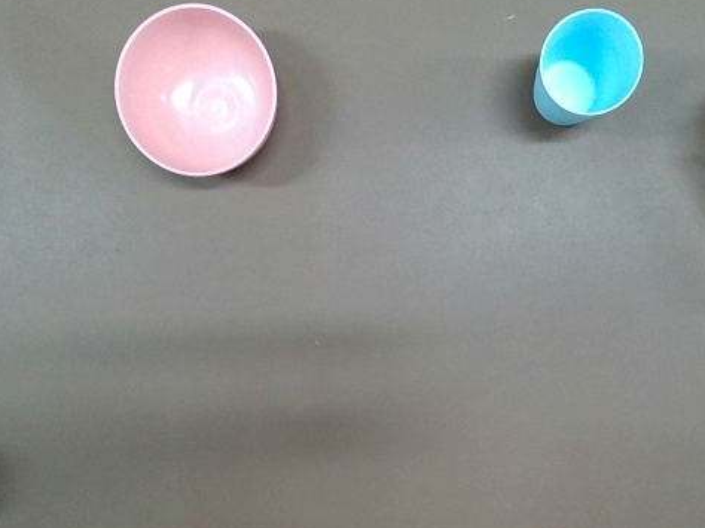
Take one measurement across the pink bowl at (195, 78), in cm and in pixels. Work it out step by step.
Actual span ≈ 13.1 cm
Opposite edges: (115, 89), (275, 89)
Span in pixels = 275 − 115 = 160 px
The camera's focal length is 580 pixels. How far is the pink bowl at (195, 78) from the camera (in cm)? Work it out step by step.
Depth = focal length × actual span ÷ span in pixels = 580 × 13.1 ÷ 160 = 47.5 cm
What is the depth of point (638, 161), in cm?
51.1
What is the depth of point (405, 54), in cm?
50.6
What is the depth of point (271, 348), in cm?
54.7
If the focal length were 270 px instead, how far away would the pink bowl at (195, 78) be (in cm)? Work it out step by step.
Depth = focal length × actual span ÷ span in pixels = 270 × 13.1 ÷ 160 = 22.1 cm
